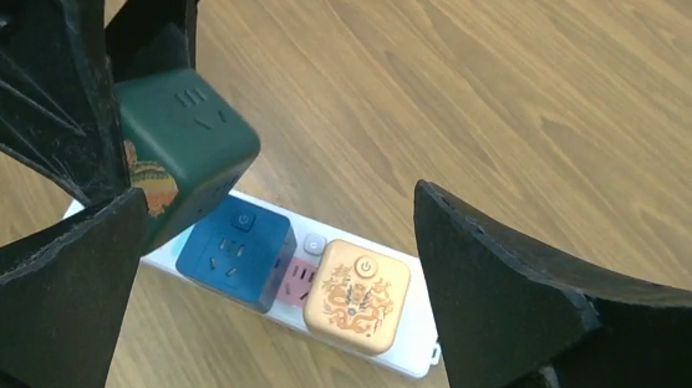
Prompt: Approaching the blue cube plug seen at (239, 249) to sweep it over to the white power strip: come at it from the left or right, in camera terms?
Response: Left

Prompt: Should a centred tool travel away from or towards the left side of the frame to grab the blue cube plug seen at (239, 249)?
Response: Towards

